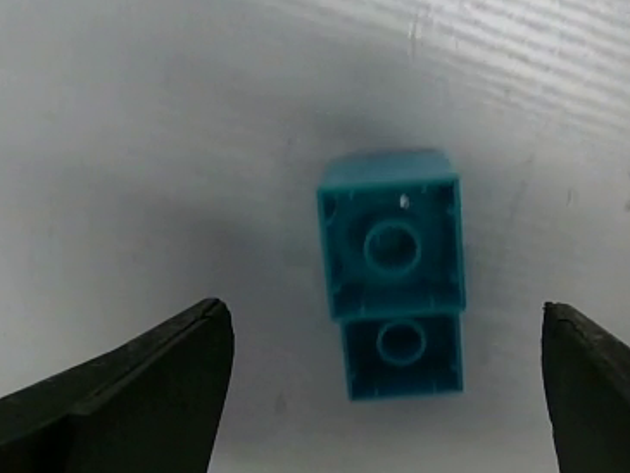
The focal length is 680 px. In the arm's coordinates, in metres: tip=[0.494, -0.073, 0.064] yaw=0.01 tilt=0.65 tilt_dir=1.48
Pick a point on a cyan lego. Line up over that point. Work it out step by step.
Cyan lego: pixel (392, 271)
Where the gripper would land: (382, 305)
Error right in the picture: about 0.002 m
Error up in the picture: about 0.008 m
Picture right, in the arm's axes = (cos(yaw), sin(yaw)) = (cos(0.01), sin(0.01)) = (1.000, 0.010)
Picture up, in the arm's axes = (-sin(yaw), cos(yaw)) = (-0.010, 1.000)
Move = error right * picture right + error up * picture up = 0.002 * (1.000, 0.010) + 0.008 * (-0.010, 1.000) = (0.002, 0.008) m
Goal = tip + move = (0.494, -0.073) + (0.002, 0.008) = (0.496, -0.065) m
Distance to move = sqrt(0.002^2 + 0.008^2) = 0.008 m
Lined up already (within 0.02 m)? 0.008 < 0.02, so yes
